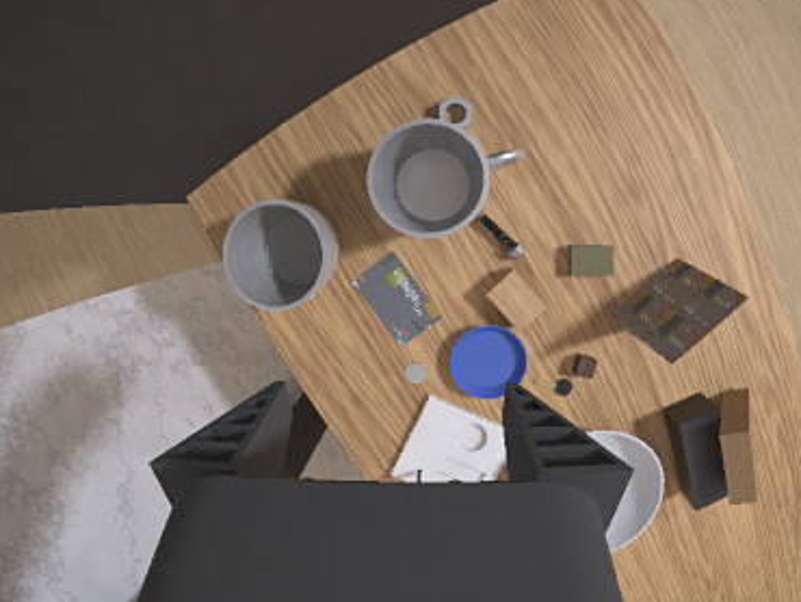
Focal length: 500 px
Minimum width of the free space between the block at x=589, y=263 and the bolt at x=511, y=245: 0.045 metres
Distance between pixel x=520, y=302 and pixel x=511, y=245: 0.056 metres
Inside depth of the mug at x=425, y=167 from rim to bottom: 0.099 metres
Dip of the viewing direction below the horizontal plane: 78 degrees
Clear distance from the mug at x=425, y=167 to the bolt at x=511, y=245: 0.014 metres
